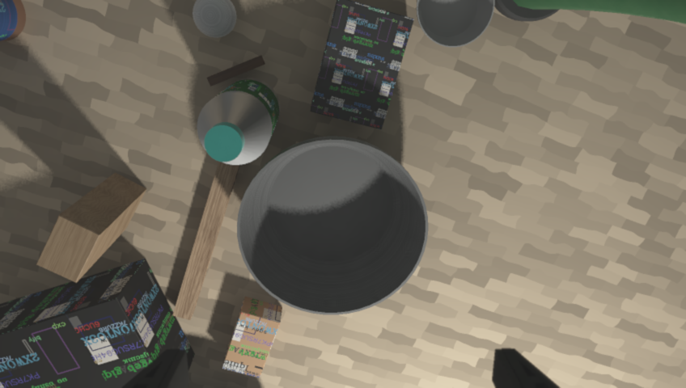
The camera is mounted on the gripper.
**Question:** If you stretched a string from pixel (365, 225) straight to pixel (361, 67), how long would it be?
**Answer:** 8 inches

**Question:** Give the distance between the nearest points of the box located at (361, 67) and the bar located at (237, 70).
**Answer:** 2 inches

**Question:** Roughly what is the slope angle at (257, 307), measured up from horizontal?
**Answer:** 90°

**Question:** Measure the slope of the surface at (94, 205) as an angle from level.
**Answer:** 90°

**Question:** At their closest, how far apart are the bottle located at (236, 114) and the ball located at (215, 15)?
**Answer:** 2 inches

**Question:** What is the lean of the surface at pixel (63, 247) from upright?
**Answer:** 90°

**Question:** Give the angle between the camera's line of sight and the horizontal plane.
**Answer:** 70°

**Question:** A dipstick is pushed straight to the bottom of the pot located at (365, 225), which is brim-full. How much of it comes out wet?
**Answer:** 3 inches

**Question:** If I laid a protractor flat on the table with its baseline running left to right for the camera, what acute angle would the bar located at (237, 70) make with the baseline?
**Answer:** 21°

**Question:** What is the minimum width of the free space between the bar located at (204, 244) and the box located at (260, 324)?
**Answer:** 2 inches

